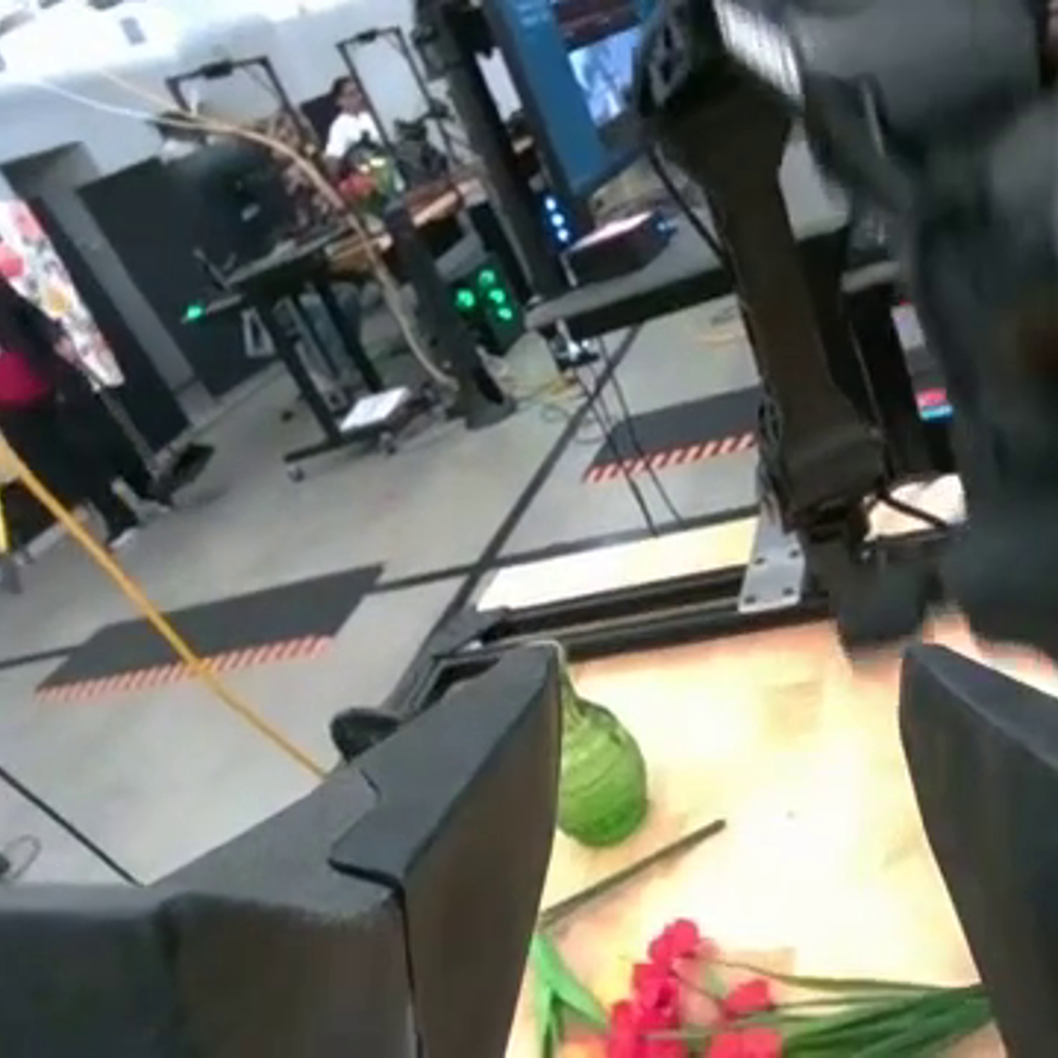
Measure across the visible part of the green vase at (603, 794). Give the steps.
Physical size: about 8.6 cm
Edge pixels: (603, 709), (603, 844)
Size in the image = 844 - 709 = 135 px
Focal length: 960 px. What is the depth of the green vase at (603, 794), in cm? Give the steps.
Distance = focal length * physical size / size in the image = 960 * 8.6 / 135 = 61.2 cm
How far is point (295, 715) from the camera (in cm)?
273.7
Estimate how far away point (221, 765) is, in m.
2.723
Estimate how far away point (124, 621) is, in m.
3.981
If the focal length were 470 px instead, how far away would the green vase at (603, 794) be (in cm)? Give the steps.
Distance = focal length * physical size / size in the image = 470 * 8.6 / 135 = 29.9 cm
